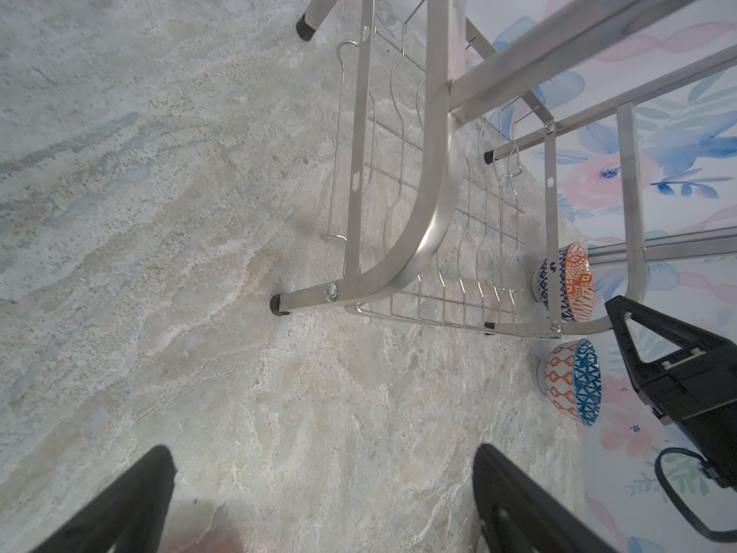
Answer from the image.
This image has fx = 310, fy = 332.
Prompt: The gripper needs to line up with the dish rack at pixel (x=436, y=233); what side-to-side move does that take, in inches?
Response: right by 2.0 inches

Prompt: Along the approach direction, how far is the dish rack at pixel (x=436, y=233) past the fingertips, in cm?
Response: 6.5 centimetres

